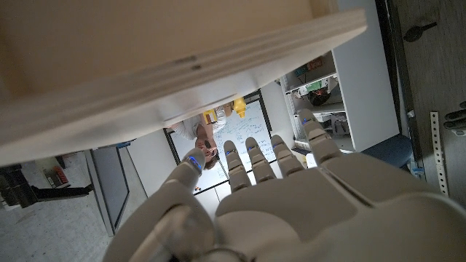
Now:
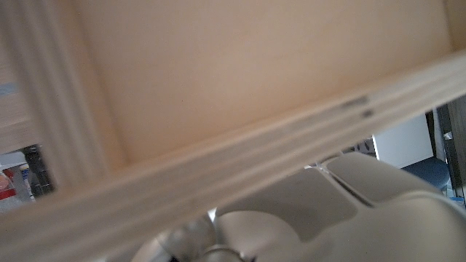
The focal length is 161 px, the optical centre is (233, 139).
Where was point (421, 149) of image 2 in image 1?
[388, 128]
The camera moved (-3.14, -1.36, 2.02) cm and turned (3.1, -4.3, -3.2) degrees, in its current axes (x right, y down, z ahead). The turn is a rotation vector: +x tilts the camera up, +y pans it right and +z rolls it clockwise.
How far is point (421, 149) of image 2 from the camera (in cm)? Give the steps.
In image 1: (388, 128)
Lens distortion: small
With the camera's turn undone = (388, 128) rotated by (-3.1, 4.3, 3.2) degrees = (413, 146)
Shift in x = 413 - 421 = -8 px, too small to triangulate
Depth ≈ 127.6 cm
